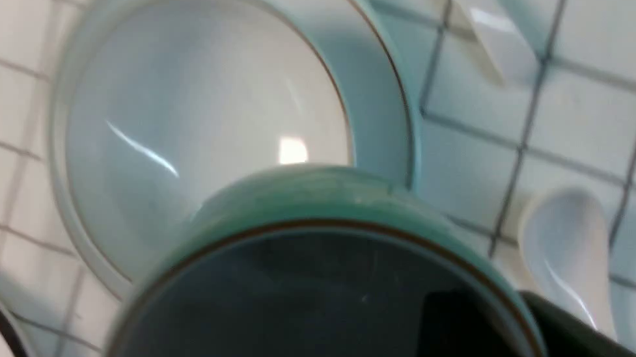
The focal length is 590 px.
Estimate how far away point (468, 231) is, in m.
0.277
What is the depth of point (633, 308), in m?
0.266
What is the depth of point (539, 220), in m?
0.251
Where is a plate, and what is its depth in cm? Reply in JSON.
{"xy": [198, 103], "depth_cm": 28.0}
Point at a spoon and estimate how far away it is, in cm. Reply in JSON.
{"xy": [563, 229], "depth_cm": 25.4}
